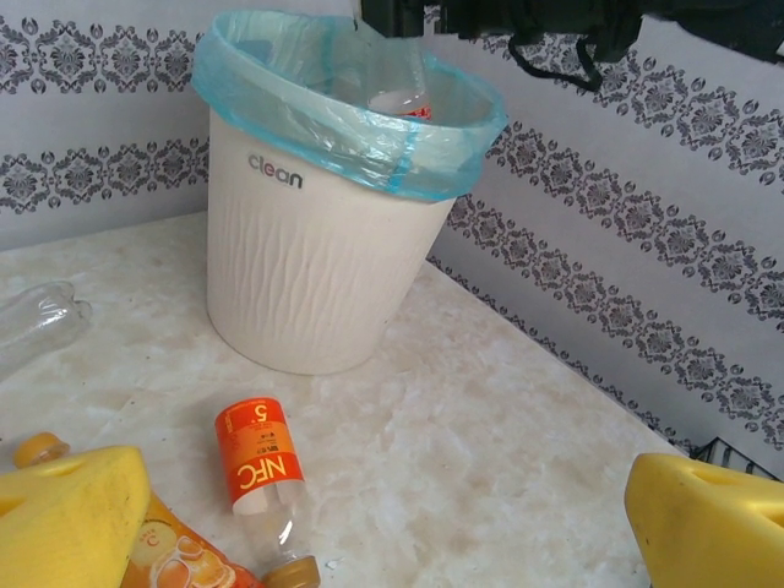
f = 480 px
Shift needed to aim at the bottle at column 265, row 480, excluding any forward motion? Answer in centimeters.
left 9.1 cm, then down 20.9 cm
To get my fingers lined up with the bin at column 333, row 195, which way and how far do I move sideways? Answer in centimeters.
left 4.1 cm
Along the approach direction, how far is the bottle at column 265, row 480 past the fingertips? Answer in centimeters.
19.3 cm
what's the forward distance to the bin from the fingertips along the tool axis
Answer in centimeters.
29.7 cm
